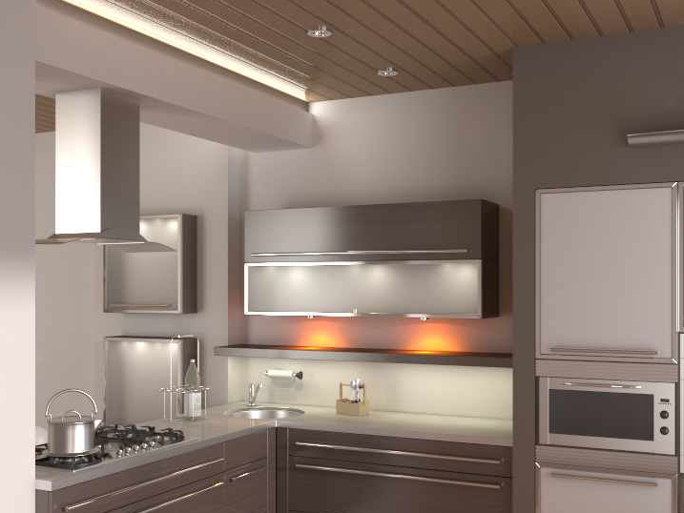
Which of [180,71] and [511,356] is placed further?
[511,356]

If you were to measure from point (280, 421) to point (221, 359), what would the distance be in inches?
32.2

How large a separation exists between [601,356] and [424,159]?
1.56 m

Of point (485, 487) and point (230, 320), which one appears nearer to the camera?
point (485, 487)

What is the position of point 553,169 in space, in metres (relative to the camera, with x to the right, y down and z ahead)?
(0.94, -0.39, 3.80)

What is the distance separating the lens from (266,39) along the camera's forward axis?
3774 millimetres

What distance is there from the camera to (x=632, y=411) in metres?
3.61

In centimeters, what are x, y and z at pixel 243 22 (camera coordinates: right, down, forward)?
(-41, -97, 353)

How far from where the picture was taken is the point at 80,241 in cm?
367

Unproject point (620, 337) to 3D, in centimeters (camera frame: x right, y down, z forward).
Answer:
(120, 35, 366)

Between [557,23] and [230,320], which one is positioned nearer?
[557,23]

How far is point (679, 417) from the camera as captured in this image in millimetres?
3550

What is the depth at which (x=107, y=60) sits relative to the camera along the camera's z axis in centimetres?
344

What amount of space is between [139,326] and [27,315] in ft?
7.72

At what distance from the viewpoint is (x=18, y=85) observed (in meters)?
3.02

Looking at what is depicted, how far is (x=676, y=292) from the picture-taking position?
3558mm

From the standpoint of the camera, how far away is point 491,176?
4.54m

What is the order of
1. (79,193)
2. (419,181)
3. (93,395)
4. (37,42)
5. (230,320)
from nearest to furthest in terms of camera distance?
(37,42)
(79,193)
(419,181)
(230,320)
(93,395)

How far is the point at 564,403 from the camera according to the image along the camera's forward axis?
3.74 metres

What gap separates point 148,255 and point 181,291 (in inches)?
13.0

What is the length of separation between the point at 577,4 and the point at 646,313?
1.31 meters

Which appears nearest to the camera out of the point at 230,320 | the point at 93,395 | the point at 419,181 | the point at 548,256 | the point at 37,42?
the point at 37,42

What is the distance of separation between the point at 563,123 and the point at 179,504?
2.39 metres
